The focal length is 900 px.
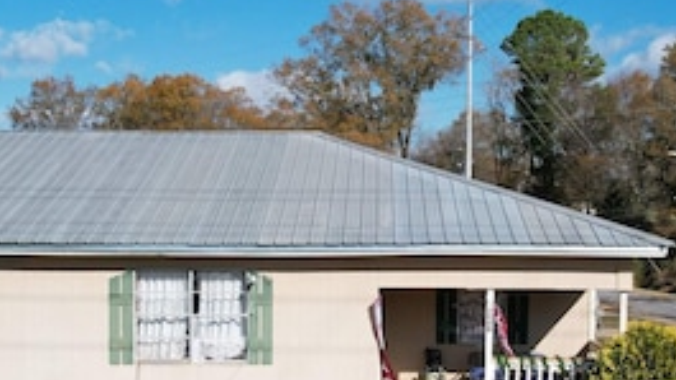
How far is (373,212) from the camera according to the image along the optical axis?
1102 cm

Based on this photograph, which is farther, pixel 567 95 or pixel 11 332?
pixel 567 95

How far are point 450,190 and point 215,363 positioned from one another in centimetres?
374

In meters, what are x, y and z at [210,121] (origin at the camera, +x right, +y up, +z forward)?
(-6.29, 3.37, 45.86)

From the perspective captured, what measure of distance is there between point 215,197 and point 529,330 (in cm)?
457

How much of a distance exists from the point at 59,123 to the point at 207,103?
9.18 meters

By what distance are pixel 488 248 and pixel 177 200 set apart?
4132 mm

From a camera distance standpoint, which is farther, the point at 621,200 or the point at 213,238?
the point at 621,200

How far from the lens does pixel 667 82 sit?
4813 centimetres

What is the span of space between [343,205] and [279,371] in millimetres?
2248

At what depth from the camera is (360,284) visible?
10314 mm

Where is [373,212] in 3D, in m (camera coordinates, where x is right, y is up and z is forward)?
(0.45, -0.29, 11.02)

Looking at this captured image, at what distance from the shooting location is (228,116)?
4607 centimetres

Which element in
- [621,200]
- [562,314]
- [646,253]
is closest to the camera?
[646,253]

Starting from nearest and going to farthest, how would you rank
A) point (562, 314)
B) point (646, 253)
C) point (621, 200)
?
point (646, 253) → point (562, 314) → point (621, 200)

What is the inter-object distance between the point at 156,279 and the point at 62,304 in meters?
1.14

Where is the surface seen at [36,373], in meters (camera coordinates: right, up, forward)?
(-3.48, -2.15, 10.60)

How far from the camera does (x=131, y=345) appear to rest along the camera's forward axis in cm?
1048

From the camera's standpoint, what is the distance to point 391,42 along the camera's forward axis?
4634 cm

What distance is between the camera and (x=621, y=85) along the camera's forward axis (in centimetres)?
5071

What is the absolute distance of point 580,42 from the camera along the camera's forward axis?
56859mm

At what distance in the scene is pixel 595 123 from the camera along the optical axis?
165 feet
